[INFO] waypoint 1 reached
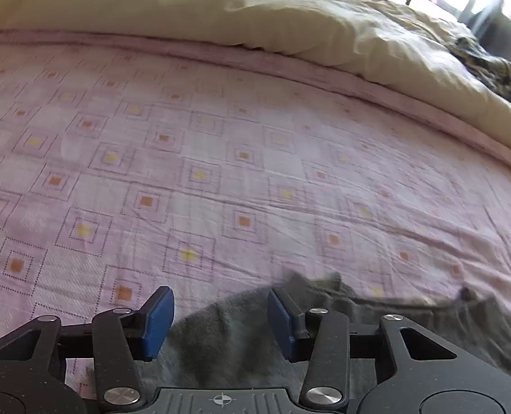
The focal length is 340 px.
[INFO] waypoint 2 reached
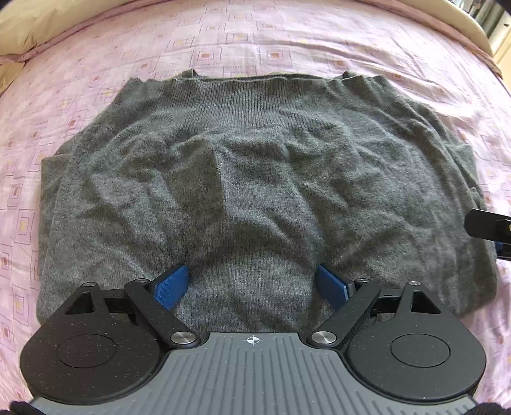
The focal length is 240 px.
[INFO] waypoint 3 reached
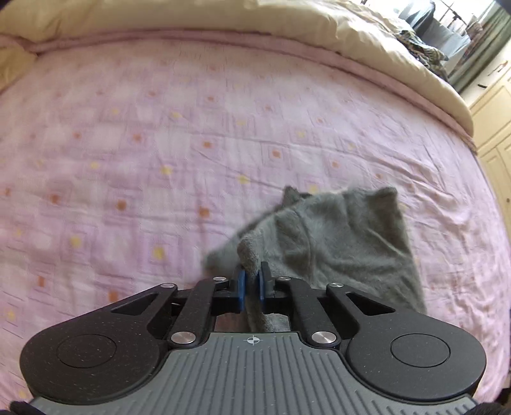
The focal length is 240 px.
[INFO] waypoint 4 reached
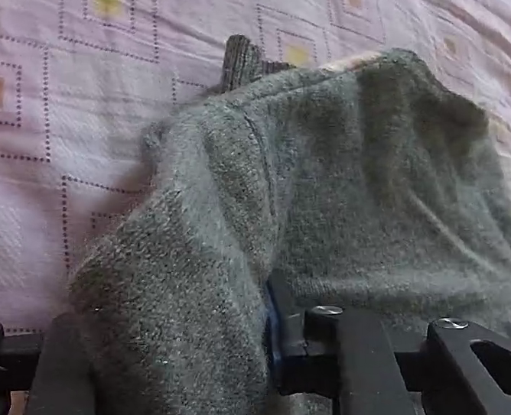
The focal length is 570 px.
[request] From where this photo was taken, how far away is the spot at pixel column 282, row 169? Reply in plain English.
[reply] The depth is 15.7 cm.
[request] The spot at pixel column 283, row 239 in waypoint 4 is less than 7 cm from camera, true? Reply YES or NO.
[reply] NO
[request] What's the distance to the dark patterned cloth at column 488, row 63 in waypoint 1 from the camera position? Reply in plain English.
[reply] Depth: 76.9 cm.
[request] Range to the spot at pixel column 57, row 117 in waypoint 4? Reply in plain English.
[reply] The depth is 15.9 cm.
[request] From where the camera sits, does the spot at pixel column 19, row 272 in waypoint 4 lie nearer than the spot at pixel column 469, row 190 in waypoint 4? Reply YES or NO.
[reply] YES
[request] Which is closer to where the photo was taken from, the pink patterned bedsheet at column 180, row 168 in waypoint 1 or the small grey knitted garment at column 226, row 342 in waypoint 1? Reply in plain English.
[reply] The small grey knitted garment sits closer.
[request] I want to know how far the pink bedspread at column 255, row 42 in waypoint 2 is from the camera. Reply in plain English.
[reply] It's roughly 24.4 cm from the lens.
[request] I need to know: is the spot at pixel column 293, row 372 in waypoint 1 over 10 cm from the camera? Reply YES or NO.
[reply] YES
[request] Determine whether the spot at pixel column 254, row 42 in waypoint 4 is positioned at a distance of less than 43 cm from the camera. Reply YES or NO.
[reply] YES
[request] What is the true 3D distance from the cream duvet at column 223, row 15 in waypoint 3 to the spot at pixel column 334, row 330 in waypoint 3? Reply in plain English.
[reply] Best guess: 48.9 cm.
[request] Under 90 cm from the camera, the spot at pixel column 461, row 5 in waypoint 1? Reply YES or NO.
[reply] NO
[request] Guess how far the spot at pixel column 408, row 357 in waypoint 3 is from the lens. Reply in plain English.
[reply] The depth is 4.5 cm.
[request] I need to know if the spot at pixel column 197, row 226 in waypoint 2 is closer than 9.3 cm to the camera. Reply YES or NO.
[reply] NO
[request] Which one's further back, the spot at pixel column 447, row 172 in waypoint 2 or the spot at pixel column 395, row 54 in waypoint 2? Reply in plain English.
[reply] The spot at pixel column 395, row 54 in waypoint 2 is deeper.
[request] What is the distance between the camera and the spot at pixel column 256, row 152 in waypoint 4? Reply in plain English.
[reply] Depth: 14.6 cm.
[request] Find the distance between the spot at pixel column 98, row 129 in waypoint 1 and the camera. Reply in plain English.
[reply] The camera is 30.8 cm from the spot at pixel column 98, row 129 in waypoint 1.
